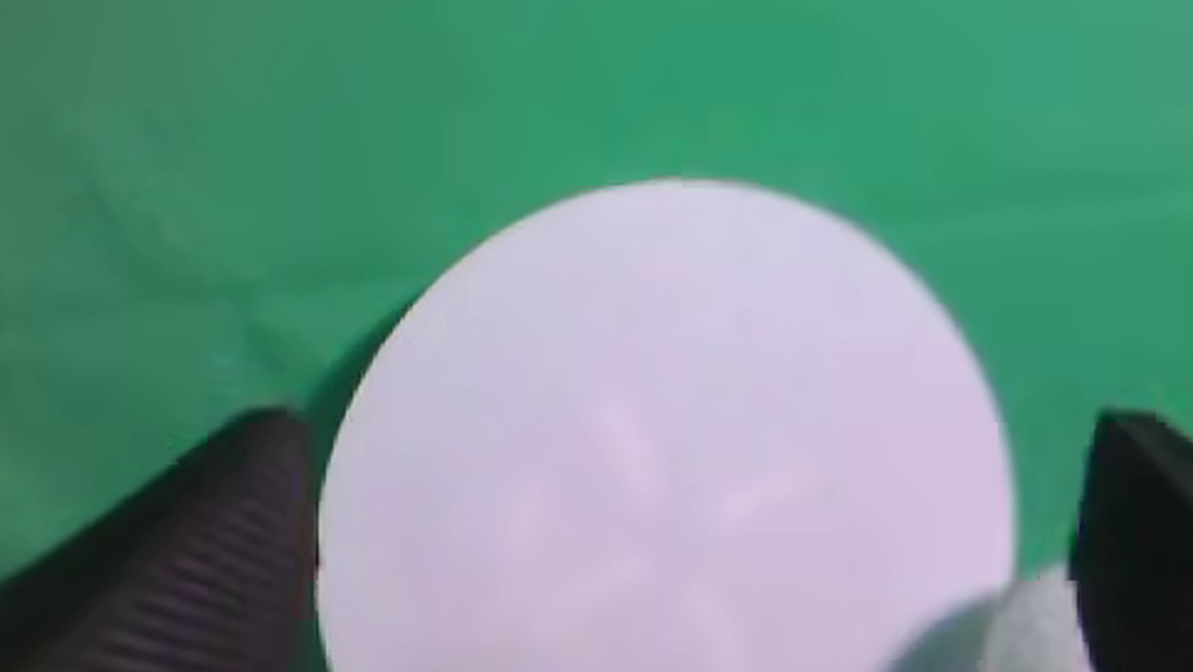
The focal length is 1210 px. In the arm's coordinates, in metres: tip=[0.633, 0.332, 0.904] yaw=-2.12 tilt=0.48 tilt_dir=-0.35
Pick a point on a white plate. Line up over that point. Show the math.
White plate: pixel (663, 497)
Where the gripper would land: (746, 420)
Gap right in the picture ≈ -0.013 m
Gap up in the picture ≈ -0.013 m
Picture right, in the arm's axes = (cos(yaw), sin(yaw)) = (cos(-2.12), sin(-2.12)) = (-0.522, -0.853)
Picture up, in the arm's axes = (-sin(yaw), cos(yaw)) = (0.853, -0.522)
Move = gap right × picture right + gap up × picture up = -0.013 × (-0.522, -0.853) + (-0.013) × (0.853, -0.522) = (-0.004, 0.018) m
Target = tip + move = (0.633, 0.332) + (-0.004, 0.018) = (0.629, 0.350) m
Distance to move = √((-0.004)² + 0.018²) = 0.018 m
Lined up before the move (within 0.02 m)? 0.018 < 0.02, so yes
